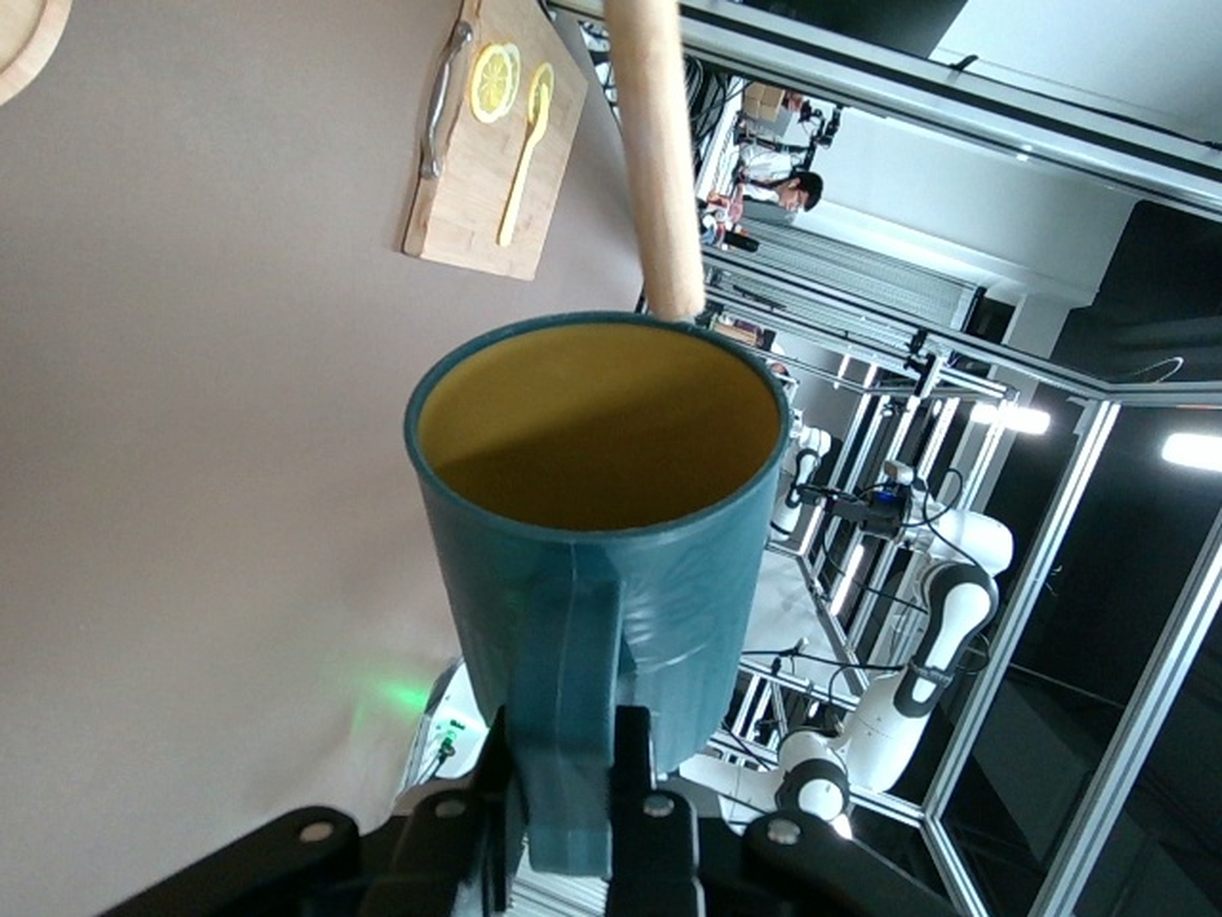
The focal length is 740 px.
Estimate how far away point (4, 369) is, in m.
0.304
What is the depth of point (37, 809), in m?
0.414
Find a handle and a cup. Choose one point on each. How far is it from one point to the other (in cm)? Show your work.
Handle: pixel (646, 52), depth ≈ 20.2 cm
Cup: pixel (596, 449), depth ≈ 19.4 cm
Offset across the image ≈ 11.0 cm
Depth offset = 20.2 − 19.4 = 0.8 cm
Distance = √(offset across the image² + depth offset²) = √(11.0² + 0.8²) = 11.0 cm
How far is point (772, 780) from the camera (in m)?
1.159
